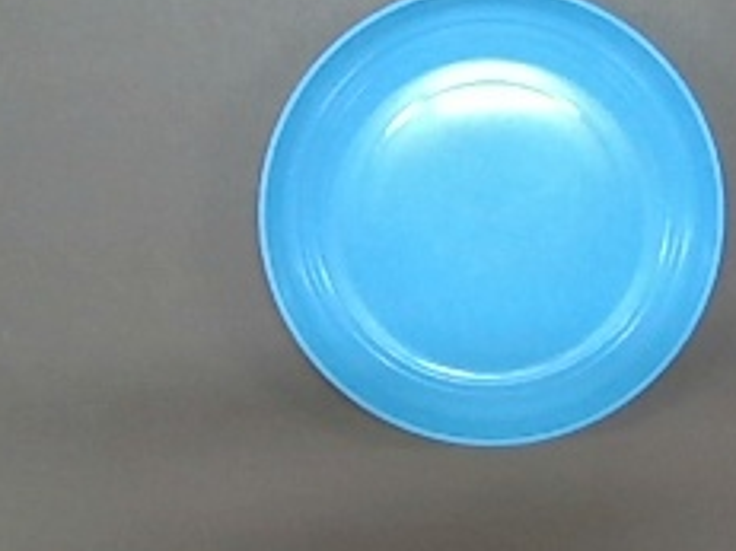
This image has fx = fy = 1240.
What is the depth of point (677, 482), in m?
0.57
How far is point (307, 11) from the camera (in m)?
0.53
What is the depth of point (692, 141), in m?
0.52
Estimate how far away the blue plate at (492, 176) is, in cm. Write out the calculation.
True size ~ 19.6 cm
Opposite edges: (262, 213), (721, 213)
Size in pixels = 721 - 262 = 459 px
Distance from the camera = focal length * true size / size in pixels = 1240 * 19.6 / 459 = 52.9 cm
